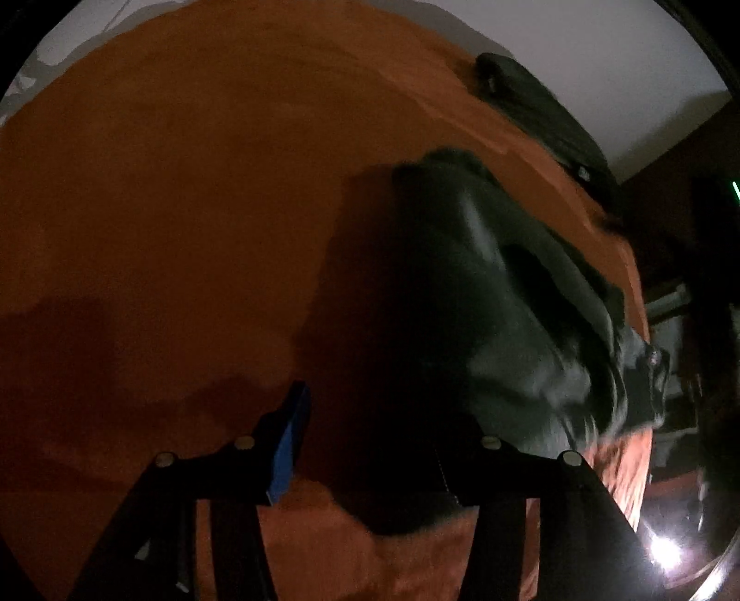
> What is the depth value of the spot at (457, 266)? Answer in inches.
5.5 inches
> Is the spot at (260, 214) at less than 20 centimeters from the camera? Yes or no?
yes
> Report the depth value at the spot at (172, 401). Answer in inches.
4.3 inches
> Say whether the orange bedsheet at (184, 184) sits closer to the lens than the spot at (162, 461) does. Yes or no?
no
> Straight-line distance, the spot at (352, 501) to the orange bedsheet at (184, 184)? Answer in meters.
0.215 meters
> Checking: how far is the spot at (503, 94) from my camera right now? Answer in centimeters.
42.3 centimeters
